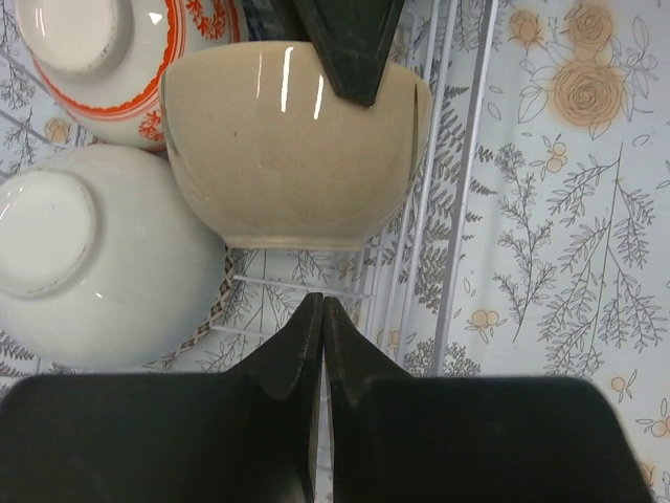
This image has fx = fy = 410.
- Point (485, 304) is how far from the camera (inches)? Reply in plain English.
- The depth is 10.0 inches.
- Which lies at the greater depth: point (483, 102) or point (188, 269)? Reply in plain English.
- Point (483, 102) is the farther one.
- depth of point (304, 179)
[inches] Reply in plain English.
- That's 5.3 inches.
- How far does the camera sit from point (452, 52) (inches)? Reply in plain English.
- Maybe 10.0 inches.
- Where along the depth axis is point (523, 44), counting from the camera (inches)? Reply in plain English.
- 10.0 inches or so.
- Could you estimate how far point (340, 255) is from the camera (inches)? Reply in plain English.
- Around 10.1 inches.
